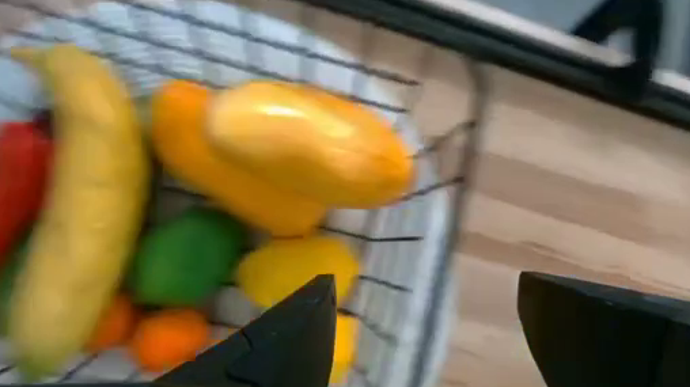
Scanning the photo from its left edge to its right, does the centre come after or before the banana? After
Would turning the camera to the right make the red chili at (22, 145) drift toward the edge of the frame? Yes
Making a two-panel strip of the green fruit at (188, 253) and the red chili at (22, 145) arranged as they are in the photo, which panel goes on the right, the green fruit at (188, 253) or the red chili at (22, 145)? The green fruit
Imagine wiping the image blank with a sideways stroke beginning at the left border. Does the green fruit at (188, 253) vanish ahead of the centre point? Yes
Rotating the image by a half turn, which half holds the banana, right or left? Right
